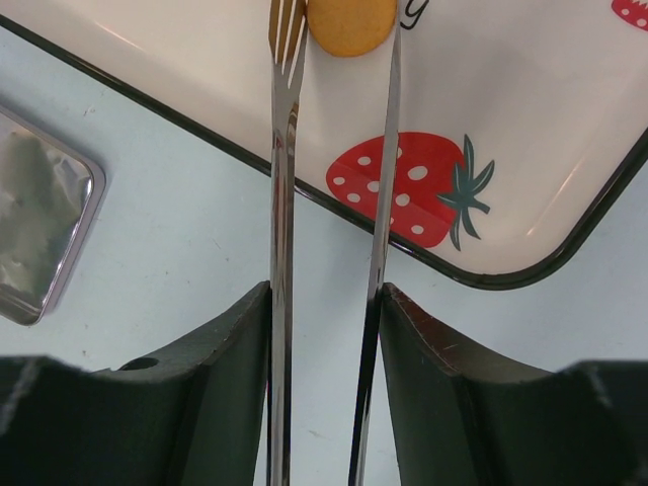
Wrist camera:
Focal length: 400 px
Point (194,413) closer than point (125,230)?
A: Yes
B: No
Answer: A
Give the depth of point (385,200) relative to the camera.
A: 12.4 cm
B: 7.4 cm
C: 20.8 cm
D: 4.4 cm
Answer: C
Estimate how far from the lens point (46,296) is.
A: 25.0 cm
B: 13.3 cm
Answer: A
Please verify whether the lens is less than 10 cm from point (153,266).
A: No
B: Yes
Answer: A
